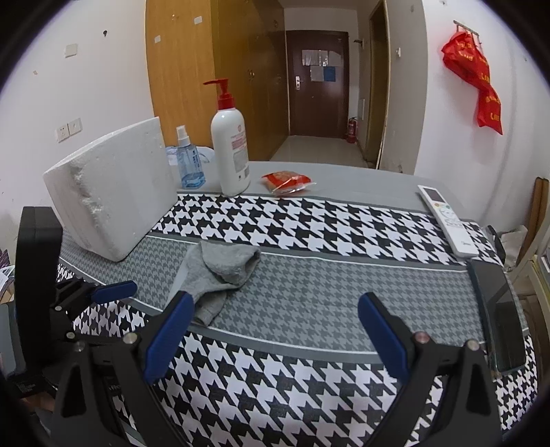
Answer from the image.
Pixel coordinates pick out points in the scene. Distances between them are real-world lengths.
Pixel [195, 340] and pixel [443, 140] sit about 1.422 m from each other.
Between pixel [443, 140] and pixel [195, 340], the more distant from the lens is pixel [443, 140].
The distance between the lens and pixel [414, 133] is 0.983 m.
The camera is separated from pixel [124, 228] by 0.240 m.
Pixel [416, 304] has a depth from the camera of 0.172 m.
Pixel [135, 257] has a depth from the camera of 0.250 m.
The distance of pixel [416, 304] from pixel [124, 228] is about 0.371 m.
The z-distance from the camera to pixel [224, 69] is 1.113 m.
